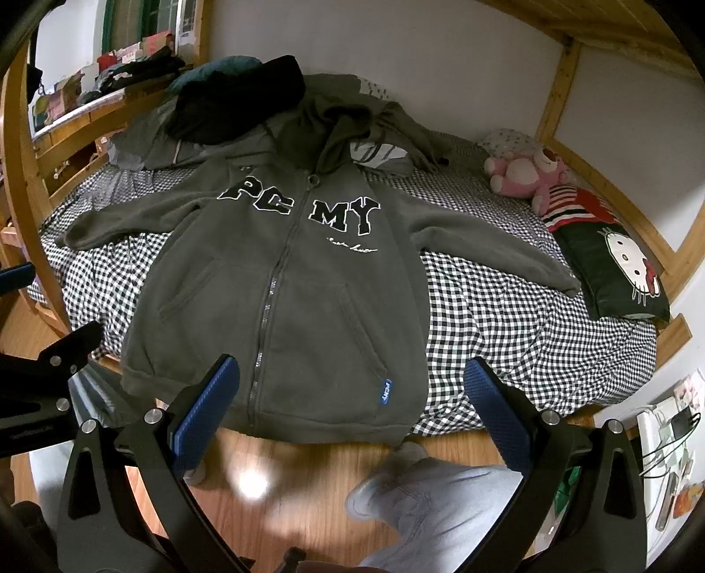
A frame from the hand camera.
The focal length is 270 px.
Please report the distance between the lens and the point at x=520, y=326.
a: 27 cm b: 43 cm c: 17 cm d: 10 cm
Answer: b: 43 cm
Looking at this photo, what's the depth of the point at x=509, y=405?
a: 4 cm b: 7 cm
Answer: b: 7 cm
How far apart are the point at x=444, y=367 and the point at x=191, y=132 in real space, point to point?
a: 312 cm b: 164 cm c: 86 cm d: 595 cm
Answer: c: 86 cm
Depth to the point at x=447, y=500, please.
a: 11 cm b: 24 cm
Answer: b: 24 cm
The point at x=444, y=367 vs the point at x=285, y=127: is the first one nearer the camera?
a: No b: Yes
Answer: b: Yes
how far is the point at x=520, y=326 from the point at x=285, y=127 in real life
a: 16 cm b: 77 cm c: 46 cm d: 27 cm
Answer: b: 77 cm
